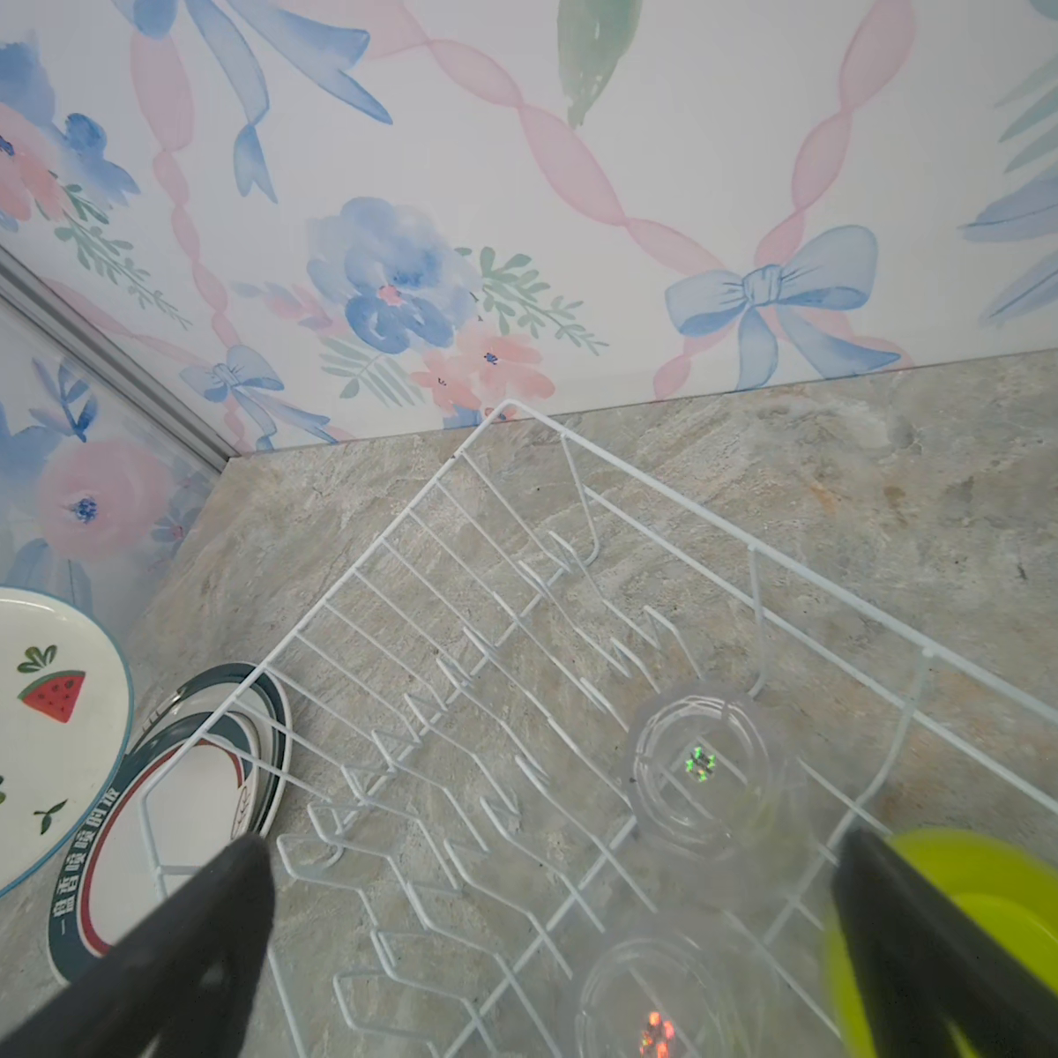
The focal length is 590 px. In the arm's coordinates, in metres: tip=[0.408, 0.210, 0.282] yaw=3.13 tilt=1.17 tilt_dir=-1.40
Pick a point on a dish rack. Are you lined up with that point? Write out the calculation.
Dish rack: pixel (549, 589)
Spot straight below the gripper: (717, 956)
Offset right in the picture: about -0.106 m
Offset up in the picture: about 0.231 m
Picture right, in the arm's axes = (cos(yaw), sin(yaw)) = (cos(3.13), sin(3.13)) = (-1.000, 0.012)
Picture up, in the arm's axes = (-sin(yaw), cos(yaw)) = (-0.012, -1.000)
Move = offset right * picture right + offset up * picture up = -0.106 * (-1.000, 0.012) + 0.231 * (-0.012, -1.000) = (0.103, -0.232) m
New position = tip + move = (0.408, 0.210) + (0.103, -0.232) = (0.511, -0.022) m
Distance to move = sqrt(0.103^2 + (-0.232)^2) = 0.254 m
Lined up (within 0.02 m)? 0.254 >= 0.02, so no
